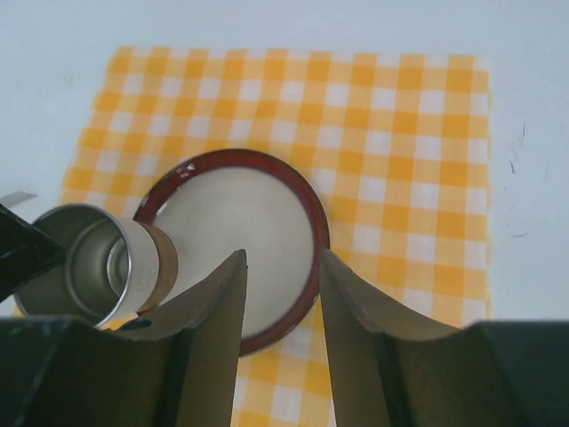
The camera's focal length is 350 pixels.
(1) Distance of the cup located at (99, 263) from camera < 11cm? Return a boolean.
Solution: False
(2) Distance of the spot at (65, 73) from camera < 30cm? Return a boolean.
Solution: False
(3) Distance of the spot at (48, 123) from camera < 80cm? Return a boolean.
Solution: True
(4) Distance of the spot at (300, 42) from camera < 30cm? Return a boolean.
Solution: False
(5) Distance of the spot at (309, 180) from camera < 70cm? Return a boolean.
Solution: True
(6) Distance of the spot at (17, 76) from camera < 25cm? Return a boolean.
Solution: False
